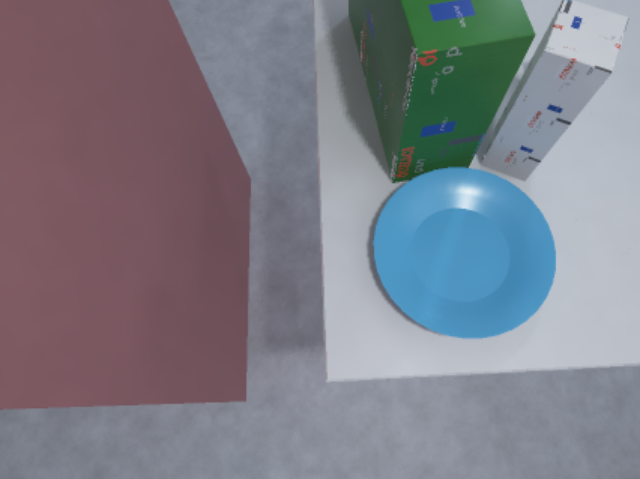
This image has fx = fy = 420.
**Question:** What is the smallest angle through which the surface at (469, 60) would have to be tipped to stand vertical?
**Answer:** ~0 deg

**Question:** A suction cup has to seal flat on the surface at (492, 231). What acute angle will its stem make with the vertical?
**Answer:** ~1 deg

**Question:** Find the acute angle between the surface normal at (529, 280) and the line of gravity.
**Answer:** ~27 deg

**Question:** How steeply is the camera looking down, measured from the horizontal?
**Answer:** ~69 deg

